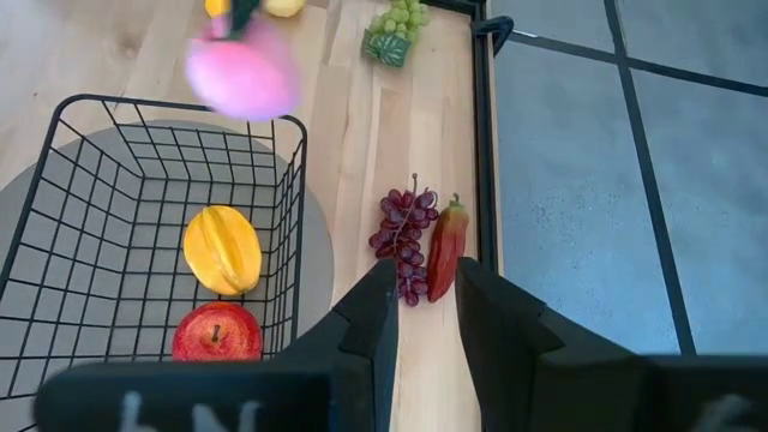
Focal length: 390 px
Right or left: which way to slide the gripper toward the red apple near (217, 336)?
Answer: left
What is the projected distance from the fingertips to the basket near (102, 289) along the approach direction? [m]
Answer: ~0.262 meters
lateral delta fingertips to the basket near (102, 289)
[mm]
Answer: 311 millimeters to the left
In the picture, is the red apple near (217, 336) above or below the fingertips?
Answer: below
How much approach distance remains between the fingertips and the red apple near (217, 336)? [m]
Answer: ~0.201 meters
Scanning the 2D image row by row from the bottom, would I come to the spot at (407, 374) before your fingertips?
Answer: yes
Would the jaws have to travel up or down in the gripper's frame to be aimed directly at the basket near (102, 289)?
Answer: down
